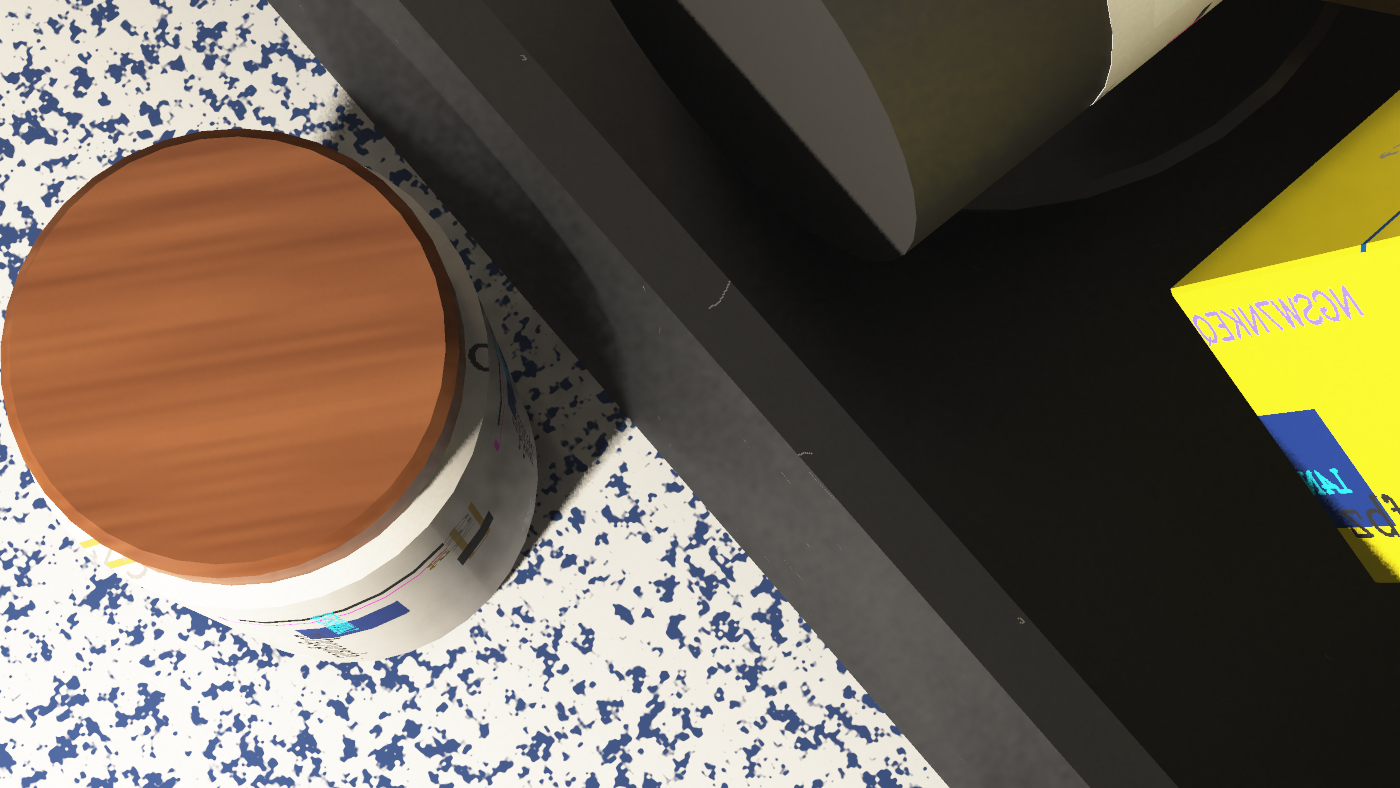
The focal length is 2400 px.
The range from the camera to the spot at pixel (x=374, y=555) is sixteen inches.
How much farther the spot at pixel (x=1300, y=482) is than the jar near (x=270, y=396) from the camera: six inches.
The camera sees the spot at pixel (x=1041, y=199) at a depth of nineteen inches.
From the look of it, the spot at pixel (x=975, y=580) is fourteen inches from the camera.
In the real scene, the spot at pixel (x=1041, y=199) and the spot at pixel (x=1300, y=482) are separated by four inches, point to point.
Of the spot at pixel (x=1351, y=78) and the spot at pixel (x=237, y=286), the camera is closer to the spot at pixel (x=237, y=286).
In camera coordinates, the spot at pixel (x=45, y=205) has a depth of twenty-one inches.
